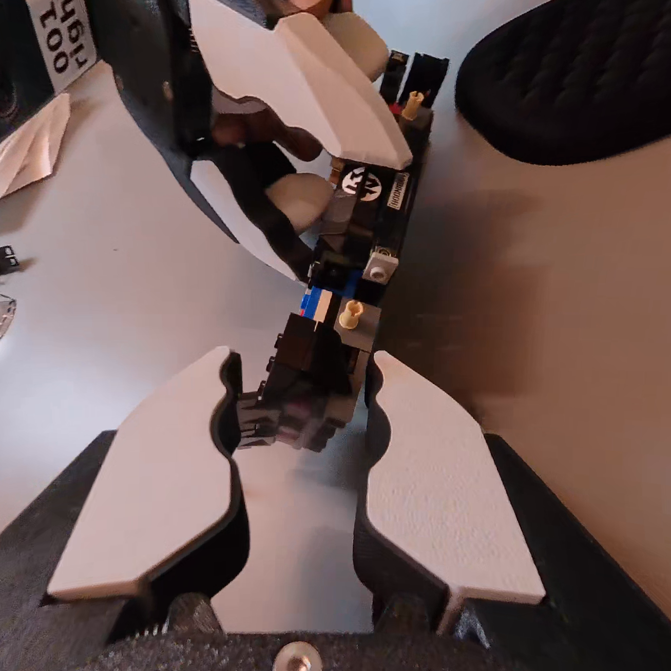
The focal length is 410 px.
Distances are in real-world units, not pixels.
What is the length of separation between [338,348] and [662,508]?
0.395 ft

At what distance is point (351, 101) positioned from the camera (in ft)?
0.451

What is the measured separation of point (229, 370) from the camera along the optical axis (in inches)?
4.52

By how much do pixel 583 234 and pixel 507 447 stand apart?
0.158 metres

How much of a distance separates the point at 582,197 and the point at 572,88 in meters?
0.059

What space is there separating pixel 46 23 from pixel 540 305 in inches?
8.91

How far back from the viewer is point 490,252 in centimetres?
21.6

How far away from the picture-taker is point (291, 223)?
20.5 centimetres

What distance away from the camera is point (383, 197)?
14.5 centimetres

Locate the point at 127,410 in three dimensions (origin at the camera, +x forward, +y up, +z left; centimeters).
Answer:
(21.1, -4.2, 11.3)

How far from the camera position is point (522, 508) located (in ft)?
0.243

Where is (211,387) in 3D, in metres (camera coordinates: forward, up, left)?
(0.102, -0.014, 0.032)

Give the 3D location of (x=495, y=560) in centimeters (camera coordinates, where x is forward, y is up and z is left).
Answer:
(6.4, -3.6, -2.5)

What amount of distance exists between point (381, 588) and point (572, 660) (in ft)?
0.094

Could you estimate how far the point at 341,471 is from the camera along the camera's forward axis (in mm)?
168

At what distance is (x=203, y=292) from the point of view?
249 mm

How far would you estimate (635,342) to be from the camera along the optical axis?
0.173m
